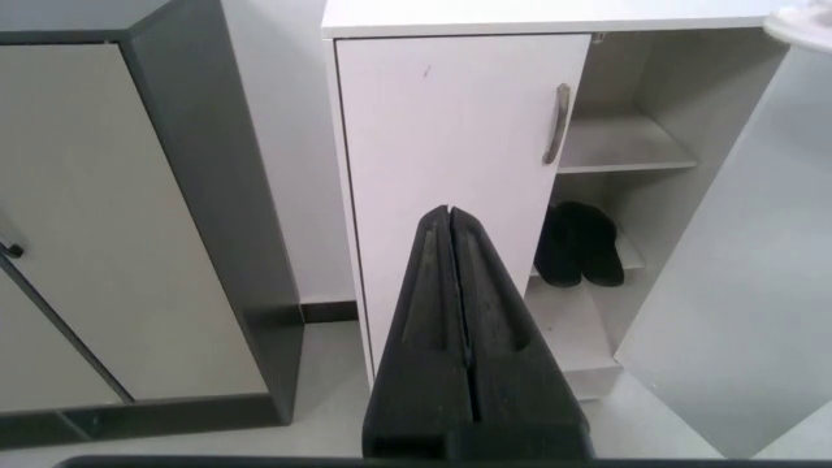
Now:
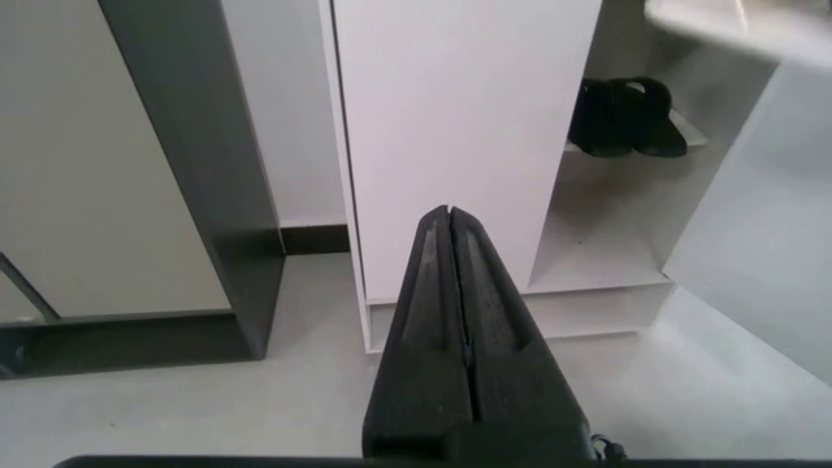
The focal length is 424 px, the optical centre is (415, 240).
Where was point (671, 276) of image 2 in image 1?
[620, 361]
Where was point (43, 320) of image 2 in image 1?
[122, 403]
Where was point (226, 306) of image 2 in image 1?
[264, 390]
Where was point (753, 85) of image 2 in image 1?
[673, 236]
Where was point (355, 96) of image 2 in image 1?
[369, 265]
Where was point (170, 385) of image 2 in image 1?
[217, 447]
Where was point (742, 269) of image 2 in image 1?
[671, 367]
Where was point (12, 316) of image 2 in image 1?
[99, 401]
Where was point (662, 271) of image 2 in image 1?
[614, 356]
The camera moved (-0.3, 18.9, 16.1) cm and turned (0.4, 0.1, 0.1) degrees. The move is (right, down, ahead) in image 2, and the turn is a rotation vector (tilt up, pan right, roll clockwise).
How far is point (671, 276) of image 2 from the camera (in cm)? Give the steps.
Match in image 1: (620, 361)
Lens distortion: small
With the camera's turn undone = (620, 361) rotated by (-0.4, -0.1, -0.1) degrees = (620, 364)
Disparity in y = 364 - 276 = 88 px
Pixels from centre = 364 - 240 = 124 px
Depth = (focal length × move down - pixels from centre × move ahead) / disparity = (424 × 18.9 - 124 × 16.1) / 88 = (8013.6 - 1996.4) / 88 = 6017.2 / 88 = 68.4 cm
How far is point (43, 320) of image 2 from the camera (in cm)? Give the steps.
Match in image 1: (122, 403)
Lens distortion: small
With the camera's turn undone = (122, 403) rotated by (-0.4, -0.1, -0.1) degrees = (120, 407)
Disparity in y = 407 - 320 = 87 px
Pixels from centre = 407 - 240 = 167 px
Depth = (focal length × move down - pixels from centre × move ahead) / disparity = (424 × 18.9 - 167 × 16.1) / 87 = (8013.6 - 2688.7) / 87 = 5324.9 / 87 = 61.2 cm
